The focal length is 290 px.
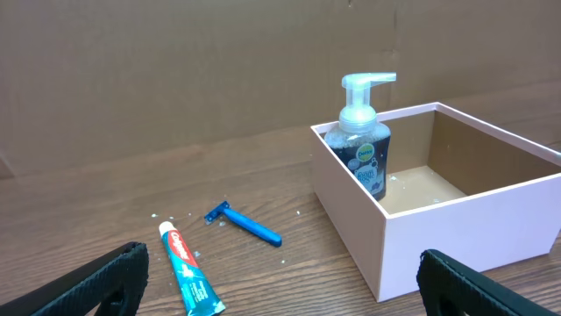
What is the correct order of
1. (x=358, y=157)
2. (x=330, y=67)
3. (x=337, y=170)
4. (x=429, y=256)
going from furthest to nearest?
1. (x=330, y=67)
2. (x=358, y=157)
3. (x=337, y=170)
4. (x=429, y=256)

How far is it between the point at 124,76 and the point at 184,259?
0.386m

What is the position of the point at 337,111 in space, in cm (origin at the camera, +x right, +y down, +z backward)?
(12.7, -10.6, -64.4)

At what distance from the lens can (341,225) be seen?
321 millimetres

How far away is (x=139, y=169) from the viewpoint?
21.26 inches

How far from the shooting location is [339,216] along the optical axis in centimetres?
32.1

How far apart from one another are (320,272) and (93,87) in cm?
51.2

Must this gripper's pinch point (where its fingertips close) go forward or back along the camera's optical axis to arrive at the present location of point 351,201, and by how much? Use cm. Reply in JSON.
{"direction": "forward", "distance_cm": 17.5}

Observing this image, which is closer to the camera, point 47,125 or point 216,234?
point 216,234

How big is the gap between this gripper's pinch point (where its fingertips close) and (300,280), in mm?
214

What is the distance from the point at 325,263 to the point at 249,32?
428mm

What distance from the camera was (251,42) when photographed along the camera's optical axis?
21.21 inches

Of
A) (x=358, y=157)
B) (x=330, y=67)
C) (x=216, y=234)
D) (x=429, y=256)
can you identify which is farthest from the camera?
(x=330, y=67)

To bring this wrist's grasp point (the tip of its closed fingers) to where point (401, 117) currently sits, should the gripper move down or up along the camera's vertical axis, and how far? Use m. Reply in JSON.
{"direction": "up", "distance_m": 0.090}

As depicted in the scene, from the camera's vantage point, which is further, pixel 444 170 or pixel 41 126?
pixel 41 126

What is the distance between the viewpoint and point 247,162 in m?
0.517

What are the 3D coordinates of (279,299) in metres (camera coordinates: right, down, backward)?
(-0.003, 0.135, -0.272)

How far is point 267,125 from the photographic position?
62.6 cm

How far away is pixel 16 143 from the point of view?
0.539 meters

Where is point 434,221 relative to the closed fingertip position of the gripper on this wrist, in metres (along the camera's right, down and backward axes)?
(0.119, 0.015, -0.125)

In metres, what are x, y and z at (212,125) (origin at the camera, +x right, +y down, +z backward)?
(-0.146, -0.069, -0.600)

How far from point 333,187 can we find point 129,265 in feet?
0.848

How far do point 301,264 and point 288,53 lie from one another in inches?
16.17

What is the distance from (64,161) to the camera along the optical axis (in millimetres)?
573

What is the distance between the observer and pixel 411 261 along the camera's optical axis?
239 millimetres

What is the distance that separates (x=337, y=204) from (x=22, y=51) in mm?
568

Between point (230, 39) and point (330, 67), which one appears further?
point (330, 67)
